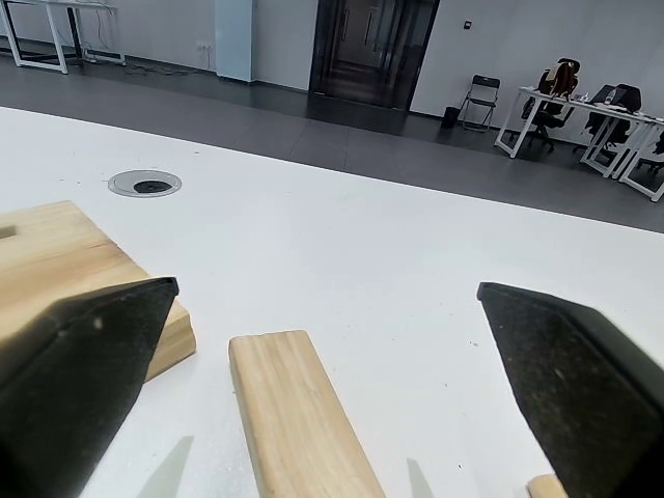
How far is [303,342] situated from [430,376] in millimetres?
76

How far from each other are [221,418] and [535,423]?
119 mm

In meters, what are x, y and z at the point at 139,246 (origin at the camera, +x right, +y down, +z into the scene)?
(-0.136, -0.015, 0.224)

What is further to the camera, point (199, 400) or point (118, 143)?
point (118, 143)

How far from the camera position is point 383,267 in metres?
0.256

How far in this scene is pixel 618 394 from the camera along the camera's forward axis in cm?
5.2

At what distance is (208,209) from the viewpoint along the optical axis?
282 millimetres

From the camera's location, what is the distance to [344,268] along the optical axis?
246mm

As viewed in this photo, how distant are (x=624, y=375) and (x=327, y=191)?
0.326 metres

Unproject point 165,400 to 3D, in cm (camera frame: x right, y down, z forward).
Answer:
(-7.3, 5.9, 14.0)

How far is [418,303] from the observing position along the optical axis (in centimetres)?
22.6

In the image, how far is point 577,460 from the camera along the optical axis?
0.060m

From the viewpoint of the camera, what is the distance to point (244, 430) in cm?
13.3

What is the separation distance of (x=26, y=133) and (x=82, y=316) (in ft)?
1.439

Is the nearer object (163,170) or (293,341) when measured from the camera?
(293,341)

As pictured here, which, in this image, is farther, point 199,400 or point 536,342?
point 199,400

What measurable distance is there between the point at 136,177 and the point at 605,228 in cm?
56.2

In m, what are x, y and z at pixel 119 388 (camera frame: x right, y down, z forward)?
(-0.049, 0.028, 0.073)

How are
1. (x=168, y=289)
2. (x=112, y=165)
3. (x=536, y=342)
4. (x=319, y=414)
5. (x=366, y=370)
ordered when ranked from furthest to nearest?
(x=112, y=165) > (x=366, y=370) > (x=319, y=414) > (x=168, y=289) > (x=536, y=342)

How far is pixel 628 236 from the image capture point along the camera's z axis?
1.339ft

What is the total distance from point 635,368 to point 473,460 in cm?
11.6

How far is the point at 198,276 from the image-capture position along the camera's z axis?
8.25 inches

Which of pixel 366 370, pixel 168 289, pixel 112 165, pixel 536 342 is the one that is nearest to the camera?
pixel 536 342
